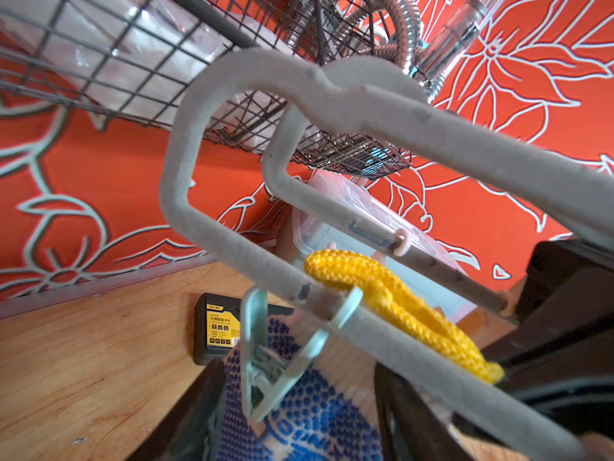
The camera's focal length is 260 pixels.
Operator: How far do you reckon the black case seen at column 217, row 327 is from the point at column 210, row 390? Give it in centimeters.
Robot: 29 centimeters.
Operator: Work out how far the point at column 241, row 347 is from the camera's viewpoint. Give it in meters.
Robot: 0.10 meters.
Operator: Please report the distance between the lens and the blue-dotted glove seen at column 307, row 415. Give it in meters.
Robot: 0.09 meters.
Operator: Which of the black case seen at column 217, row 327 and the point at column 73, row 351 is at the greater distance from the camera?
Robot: The black case seen at column 217, row 327.
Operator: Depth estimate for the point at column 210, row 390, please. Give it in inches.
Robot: 3 inches.
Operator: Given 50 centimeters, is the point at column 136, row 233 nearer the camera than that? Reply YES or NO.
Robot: YES.
